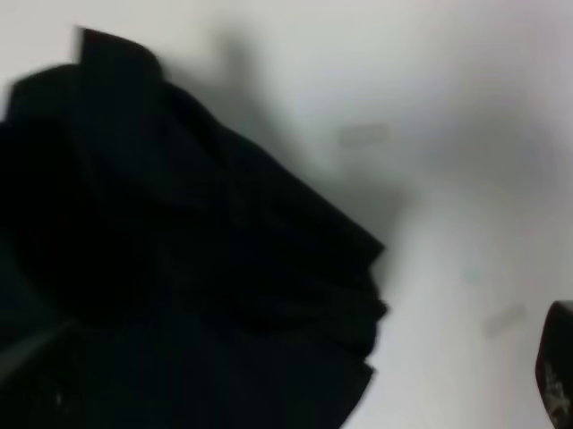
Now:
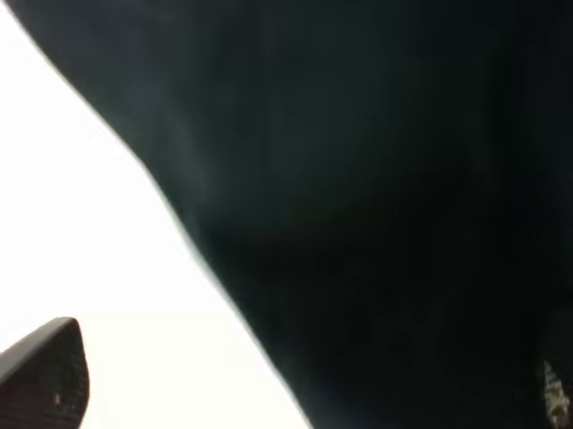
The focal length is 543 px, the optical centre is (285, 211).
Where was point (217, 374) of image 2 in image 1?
out of view
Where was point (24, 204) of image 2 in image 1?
out of view
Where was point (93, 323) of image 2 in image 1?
out of view
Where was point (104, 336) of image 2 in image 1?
out of view
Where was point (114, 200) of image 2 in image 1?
out of view
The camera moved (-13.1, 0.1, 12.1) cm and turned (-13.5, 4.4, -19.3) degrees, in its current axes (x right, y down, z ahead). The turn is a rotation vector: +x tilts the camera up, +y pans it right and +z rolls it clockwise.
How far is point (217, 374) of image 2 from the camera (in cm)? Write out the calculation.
In image 1: out of view, so can't triangulate
Depth ≈ 20.7 cm
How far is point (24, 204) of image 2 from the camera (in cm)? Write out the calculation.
In image 1: out of view, so can't triangulate
Depth ≈ 17.6 cm
